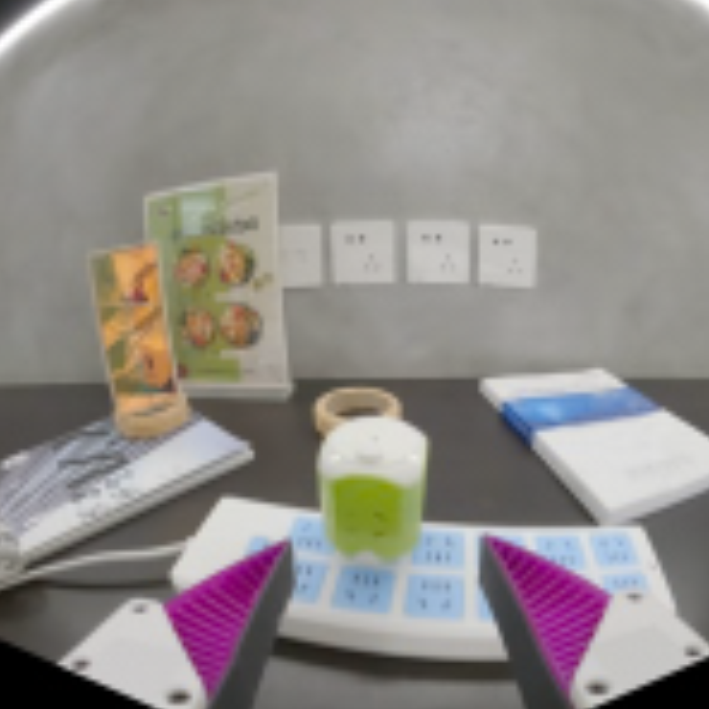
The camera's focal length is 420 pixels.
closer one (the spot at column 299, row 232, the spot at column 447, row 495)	the spot at column 447, row 495
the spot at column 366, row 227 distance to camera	56.7 cm
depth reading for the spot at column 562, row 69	47.0 cm
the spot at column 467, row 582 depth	21.9 cm
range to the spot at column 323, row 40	48.8 cm
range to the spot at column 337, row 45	49.0 cm
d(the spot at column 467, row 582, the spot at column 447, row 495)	13.9 cm
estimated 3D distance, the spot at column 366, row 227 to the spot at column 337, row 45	29.4 cm
